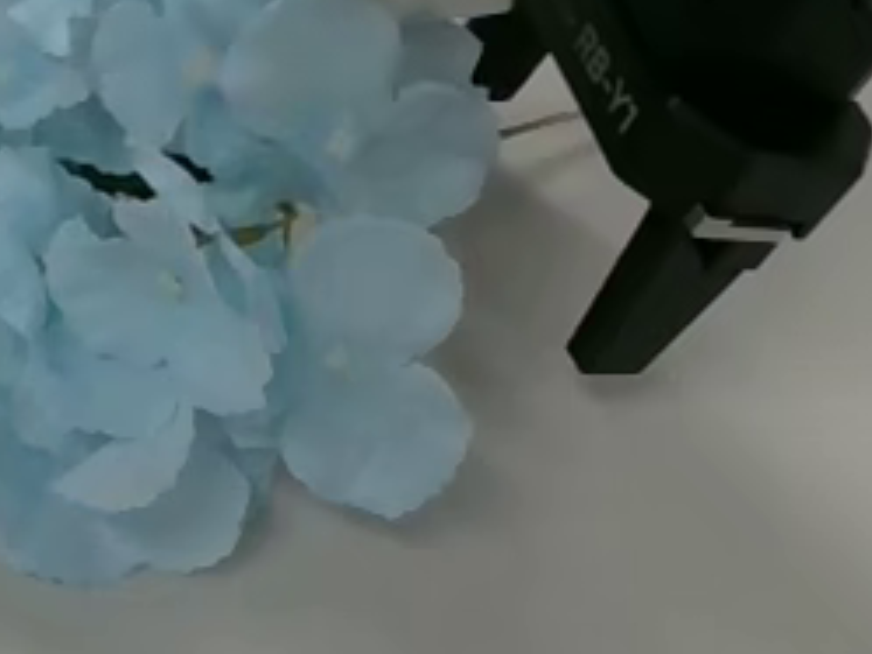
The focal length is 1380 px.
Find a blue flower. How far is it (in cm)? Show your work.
Pixel: (355, 414)
Edges: (368, 511), (387, 221)
Span in the image = sqrt((387 - 368)^2 + (511 - 221)^2) = 291 px
Actual span: about 6.3 cm
Depth = focal length * actual span / span in the image = 1380 * 6.3 / 291 = 29.9 cm
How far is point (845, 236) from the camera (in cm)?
44.0
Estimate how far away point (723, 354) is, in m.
0.391
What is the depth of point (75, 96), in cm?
29.3
